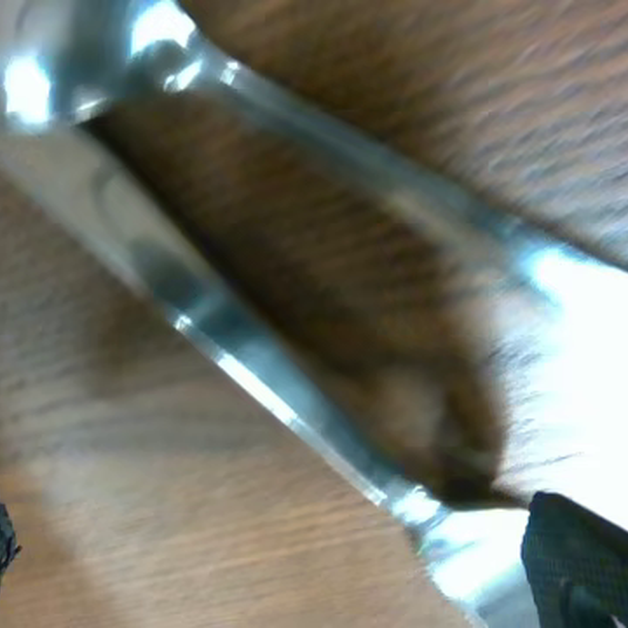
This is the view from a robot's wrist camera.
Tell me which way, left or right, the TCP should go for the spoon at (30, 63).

Looks like left.

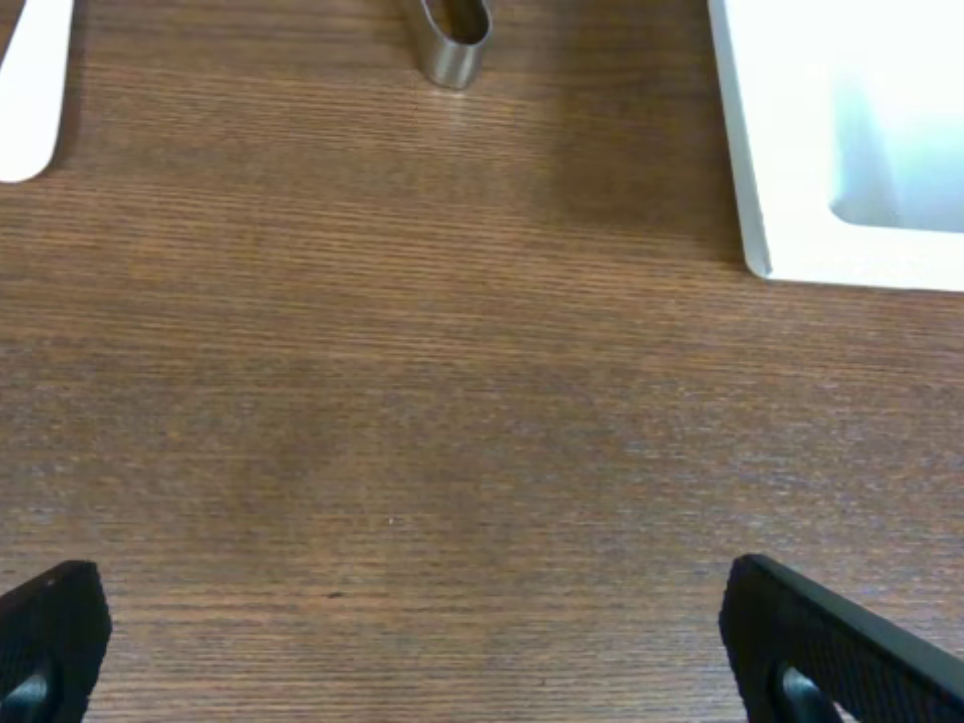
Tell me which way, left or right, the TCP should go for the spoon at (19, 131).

Looks like left.

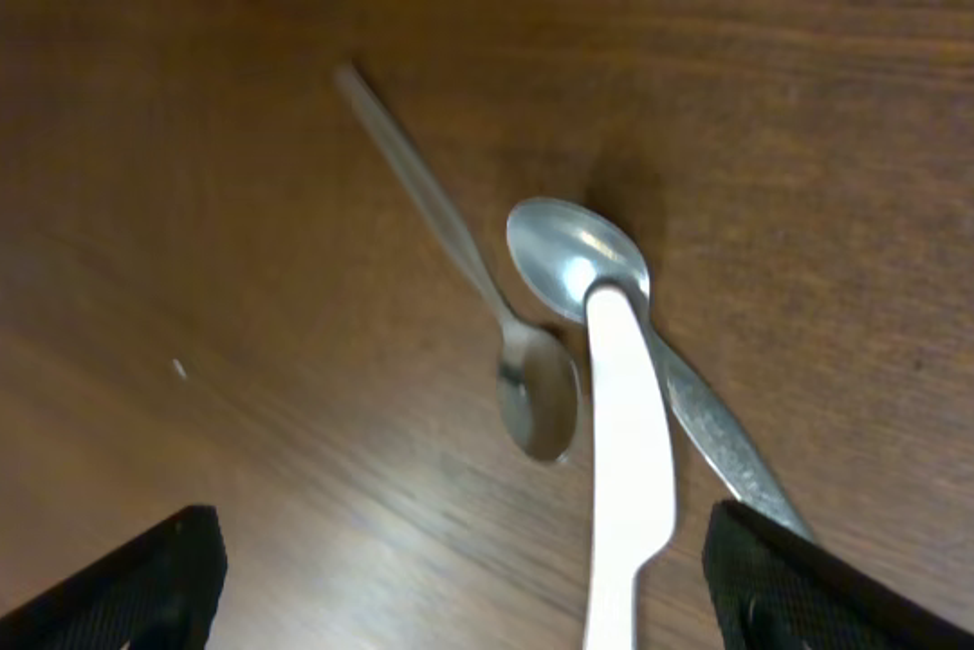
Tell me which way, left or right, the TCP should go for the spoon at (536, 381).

Looks like right.

